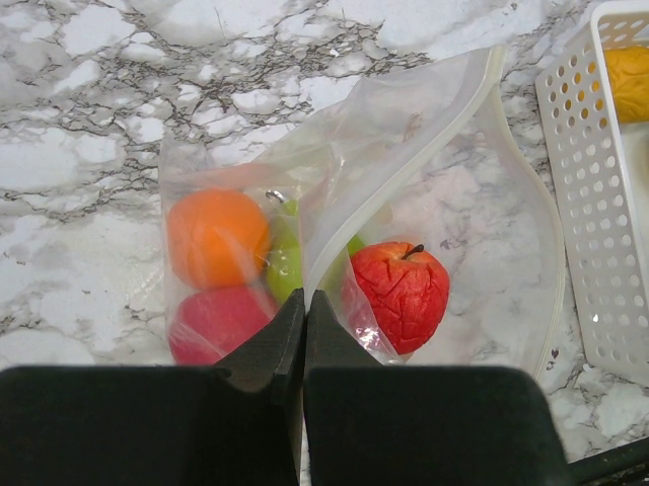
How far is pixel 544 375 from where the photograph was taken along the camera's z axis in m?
0.34

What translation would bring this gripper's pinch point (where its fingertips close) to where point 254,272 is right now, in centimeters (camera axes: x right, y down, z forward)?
(-4.2, -0.2, 11.6)

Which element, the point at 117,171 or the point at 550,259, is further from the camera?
the point at 550,259

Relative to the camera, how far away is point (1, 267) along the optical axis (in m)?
0.30

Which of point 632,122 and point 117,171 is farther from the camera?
point 632,122

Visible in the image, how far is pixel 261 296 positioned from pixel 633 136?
1.246ft

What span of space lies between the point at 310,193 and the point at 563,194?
0.738ft

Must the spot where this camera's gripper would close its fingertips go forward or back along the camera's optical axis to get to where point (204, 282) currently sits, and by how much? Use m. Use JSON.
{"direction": "forward", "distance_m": 0.110}

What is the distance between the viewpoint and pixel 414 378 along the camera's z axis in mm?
33

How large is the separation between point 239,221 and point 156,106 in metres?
0.15

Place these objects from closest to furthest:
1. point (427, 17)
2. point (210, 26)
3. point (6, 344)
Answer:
1. point (6, 344)
2. point (210, 26)
3. point (427, 17)

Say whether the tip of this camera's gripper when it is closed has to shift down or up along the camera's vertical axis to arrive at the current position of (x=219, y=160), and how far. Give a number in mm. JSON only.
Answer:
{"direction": "up", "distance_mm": 92}

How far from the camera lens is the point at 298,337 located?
98 millimetres

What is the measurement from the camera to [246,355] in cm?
8.4

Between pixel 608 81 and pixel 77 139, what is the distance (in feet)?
1.35

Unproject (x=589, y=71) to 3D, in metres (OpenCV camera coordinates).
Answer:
(0.200, -0.135, 0.300)

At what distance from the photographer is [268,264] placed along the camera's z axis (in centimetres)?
26.9

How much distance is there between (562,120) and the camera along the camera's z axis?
0.34 m

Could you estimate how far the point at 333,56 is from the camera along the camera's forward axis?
1.156ft

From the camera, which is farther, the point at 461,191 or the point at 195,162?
the point at 461,191

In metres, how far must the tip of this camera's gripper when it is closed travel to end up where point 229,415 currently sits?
0.11

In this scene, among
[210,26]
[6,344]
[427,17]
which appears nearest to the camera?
[6,344]

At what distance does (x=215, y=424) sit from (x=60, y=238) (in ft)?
1.11

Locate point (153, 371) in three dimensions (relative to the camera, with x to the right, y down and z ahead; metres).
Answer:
(-0.015, 0.010, 0.033)

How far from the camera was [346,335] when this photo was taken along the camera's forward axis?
0.318 ft

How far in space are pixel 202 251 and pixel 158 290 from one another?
8.8cm

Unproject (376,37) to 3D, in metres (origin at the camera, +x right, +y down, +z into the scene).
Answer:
(0.044, -0.191, 0.359)
